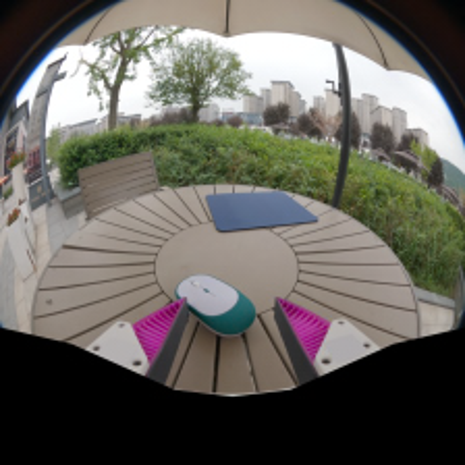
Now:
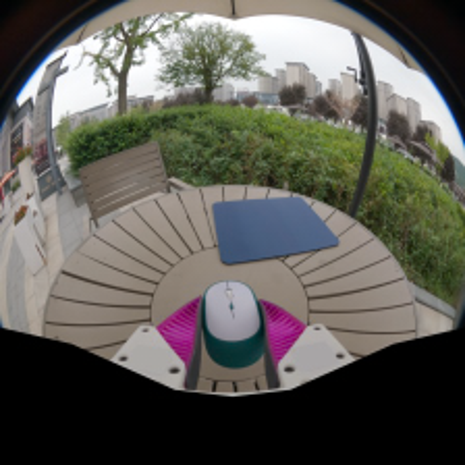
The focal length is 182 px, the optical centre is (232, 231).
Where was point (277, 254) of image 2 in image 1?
[264, 225]
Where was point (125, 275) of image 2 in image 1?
[129, 242]
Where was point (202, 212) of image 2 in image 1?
[196, 200]
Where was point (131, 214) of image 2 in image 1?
[132, 203]
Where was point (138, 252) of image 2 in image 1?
[141, 227]
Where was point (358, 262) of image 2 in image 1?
[337, 233]
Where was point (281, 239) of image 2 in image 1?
[267, 216]
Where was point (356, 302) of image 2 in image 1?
[340, 257]
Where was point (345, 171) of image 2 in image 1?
[326, 180]
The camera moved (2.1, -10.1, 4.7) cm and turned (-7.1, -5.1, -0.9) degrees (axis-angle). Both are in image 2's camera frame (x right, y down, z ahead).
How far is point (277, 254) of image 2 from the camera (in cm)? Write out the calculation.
Match in image 1: (264, 225)
Lens distortion: small
With the camera's turn undone = (264, 225) rotated by (7.1, 5.1, 0.9) degrees = (282, 202)
Parallax in y = 202 − 254 = -52 px
Pixels from centre = 202 − 231 = -29 px
Depth = (focal length × move down − pixels from centre × move ahead) ÷ parallax = (182 × (-10.1) − (-29) × 4.7) ÷ (-52) = (-1838.2 − (-136.3)) ÷ (-52) = -1701.9 ÷ (-52) = 32.7 cm
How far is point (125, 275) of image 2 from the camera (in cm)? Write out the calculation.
Match in image 1: (129, 242)
Lens distortion: too large to triangulate
Depth ≈ 28.3 cm
